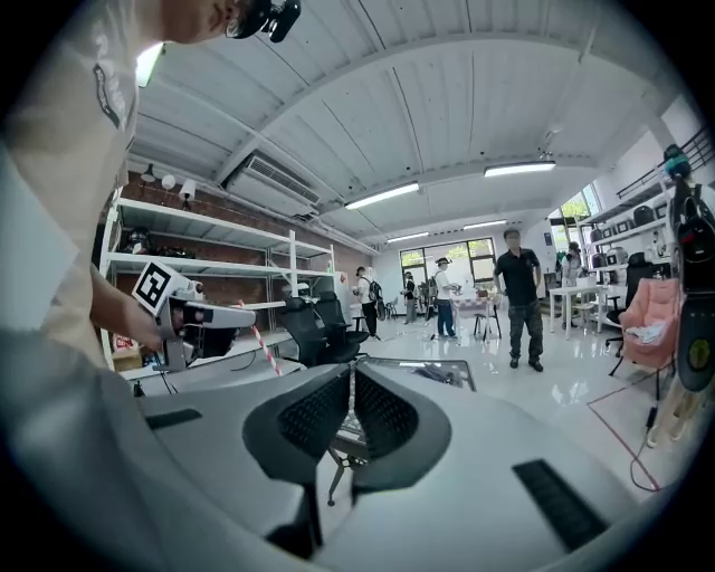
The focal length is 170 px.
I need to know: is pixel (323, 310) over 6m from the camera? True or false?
false

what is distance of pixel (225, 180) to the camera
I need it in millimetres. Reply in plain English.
Relative to the camera, pixel (225, 180) sits at a depth of 1807mm.

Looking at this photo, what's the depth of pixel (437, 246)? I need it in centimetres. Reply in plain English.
From the lens, pixel (437, 246) is about 516.7cm away.

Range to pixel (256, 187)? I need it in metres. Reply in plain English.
The camera sees pixel (256, 187) at a depth of 1.917m.

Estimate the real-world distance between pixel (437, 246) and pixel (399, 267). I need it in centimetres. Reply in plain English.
Going straight from pixel (437, 246) to pixel (399, 267) covers 146.1cm.

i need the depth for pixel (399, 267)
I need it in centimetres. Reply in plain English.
The range from the camera to pixel (399, 267) is 532.3cm.

